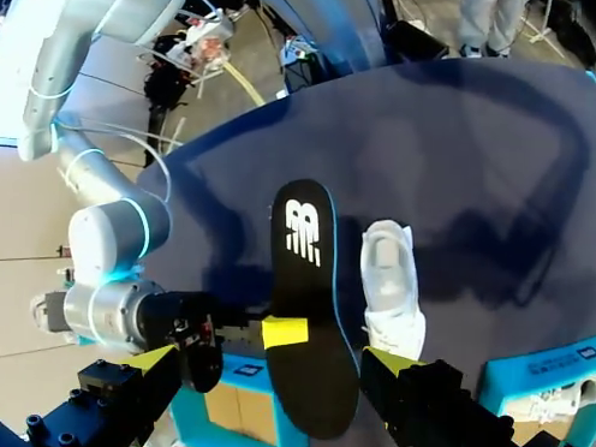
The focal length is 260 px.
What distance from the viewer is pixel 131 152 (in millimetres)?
1867

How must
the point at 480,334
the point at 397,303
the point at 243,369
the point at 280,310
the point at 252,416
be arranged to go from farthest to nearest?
the point at 252,416 → the point at 243,369 → the point at 480,334 → the point at 397,303 → the point at 280,310

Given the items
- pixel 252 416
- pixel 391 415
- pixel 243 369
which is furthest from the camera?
pixel 252 416

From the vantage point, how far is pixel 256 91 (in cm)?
161.2

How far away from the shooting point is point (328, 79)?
40.84 inches

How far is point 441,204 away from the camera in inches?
16.76

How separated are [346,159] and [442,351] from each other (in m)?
0.433

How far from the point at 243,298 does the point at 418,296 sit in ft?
1.328

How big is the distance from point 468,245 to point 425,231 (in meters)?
0.090

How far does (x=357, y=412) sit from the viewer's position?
1.446 feet

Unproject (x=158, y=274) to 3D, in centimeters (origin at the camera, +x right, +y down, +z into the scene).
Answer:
(-47.5, 16.5, 75.8)

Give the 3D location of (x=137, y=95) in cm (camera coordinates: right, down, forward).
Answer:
(-151.6, -133.5, 191.6)

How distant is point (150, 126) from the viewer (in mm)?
2087

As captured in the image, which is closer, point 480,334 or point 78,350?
point 480,334

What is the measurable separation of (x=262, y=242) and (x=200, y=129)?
1636 millimetres

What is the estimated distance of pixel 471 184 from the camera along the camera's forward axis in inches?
15.79

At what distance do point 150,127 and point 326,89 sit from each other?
2.248 meters

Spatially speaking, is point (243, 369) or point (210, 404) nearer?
point (243, 369)

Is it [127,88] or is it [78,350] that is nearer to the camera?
[78,350]

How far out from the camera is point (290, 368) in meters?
0.212

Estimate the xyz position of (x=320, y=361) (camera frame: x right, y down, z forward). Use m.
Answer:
(0.022, 0.122, 0.204)

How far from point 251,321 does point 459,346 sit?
424 mm

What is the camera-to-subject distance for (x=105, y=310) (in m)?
0.231
